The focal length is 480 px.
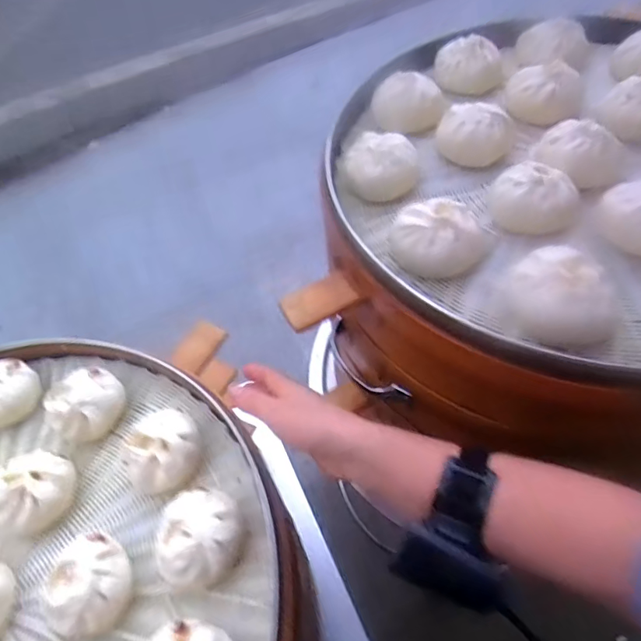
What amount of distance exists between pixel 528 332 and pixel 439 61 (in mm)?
365

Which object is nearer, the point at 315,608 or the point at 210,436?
the point at 210,436

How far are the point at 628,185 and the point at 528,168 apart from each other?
88 mm

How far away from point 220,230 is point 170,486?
155.4cm

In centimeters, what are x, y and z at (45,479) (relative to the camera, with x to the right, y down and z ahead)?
(-23.9, 13.8, 41.3)

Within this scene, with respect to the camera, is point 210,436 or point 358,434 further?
point 210,436

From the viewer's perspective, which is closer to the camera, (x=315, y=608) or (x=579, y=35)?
(x=579, y=35)

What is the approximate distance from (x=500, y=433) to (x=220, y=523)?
25.2cm

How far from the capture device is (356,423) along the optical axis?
0.362 metres

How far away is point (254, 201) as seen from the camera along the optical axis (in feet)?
6.081

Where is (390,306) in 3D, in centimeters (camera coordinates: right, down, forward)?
(5.9, -1.2, 40.3)

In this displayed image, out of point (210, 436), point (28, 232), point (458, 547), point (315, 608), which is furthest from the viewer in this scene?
point (28, 232)

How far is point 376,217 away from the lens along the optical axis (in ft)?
1.509

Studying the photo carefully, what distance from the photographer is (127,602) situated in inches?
15.01

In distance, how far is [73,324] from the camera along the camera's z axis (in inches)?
71.36

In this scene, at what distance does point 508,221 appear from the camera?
0.431 m

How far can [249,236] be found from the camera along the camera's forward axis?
5.923ft

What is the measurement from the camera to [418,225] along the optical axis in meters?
0.397

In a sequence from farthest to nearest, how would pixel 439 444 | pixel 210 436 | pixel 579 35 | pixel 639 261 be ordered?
1. pixel 579 35
2. pixel 210 436
3. pixel 639 261
4. pixel 439 444

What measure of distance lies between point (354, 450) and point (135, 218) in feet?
6.185

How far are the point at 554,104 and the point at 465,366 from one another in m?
0.315

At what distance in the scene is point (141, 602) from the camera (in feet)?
1.259

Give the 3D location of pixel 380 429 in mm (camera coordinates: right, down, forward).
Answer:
(45, 81, 356)
